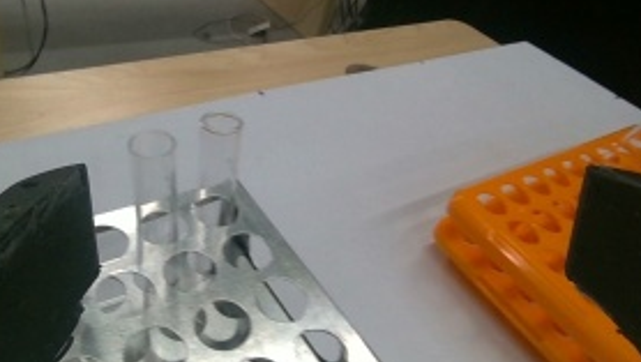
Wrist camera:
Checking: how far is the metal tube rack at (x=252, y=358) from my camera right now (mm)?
It's roughly 155 mm from the lens.

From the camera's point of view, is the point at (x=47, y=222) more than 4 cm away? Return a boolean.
True

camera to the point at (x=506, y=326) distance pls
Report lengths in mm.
Close to 291 mm.

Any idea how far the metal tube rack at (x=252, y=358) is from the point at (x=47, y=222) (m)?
Roughly 0.099 m in a straight line.

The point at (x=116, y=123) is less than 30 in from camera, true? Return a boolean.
True

